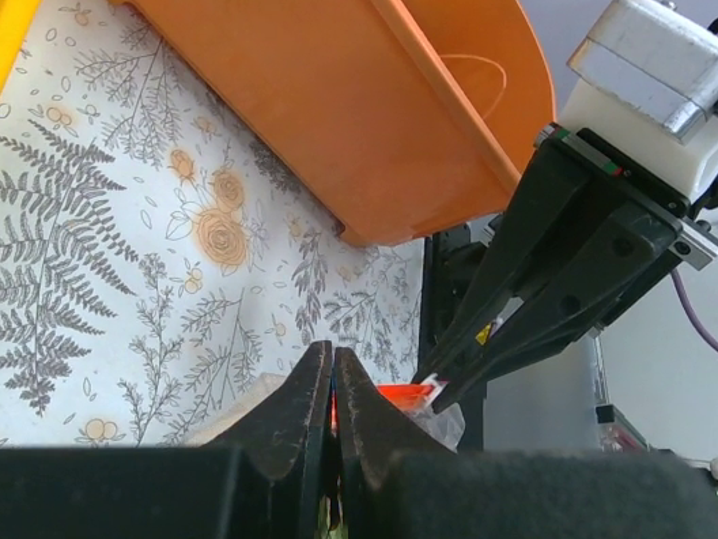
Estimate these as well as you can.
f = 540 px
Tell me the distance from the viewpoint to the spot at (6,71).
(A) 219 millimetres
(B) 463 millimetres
(A)
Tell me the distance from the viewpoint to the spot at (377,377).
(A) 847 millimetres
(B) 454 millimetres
(B)
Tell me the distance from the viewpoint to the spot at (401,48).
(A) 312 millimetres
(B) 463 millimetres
(A)
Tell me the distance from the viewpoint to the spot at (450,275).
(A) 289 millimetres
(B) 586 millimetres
(B)
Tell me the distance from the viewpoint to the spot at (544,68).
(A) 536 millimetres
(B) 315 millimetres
(A)
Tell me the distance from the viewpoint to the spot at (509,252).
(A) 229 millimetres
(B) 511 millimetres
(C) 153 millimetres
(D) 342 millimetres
(A)
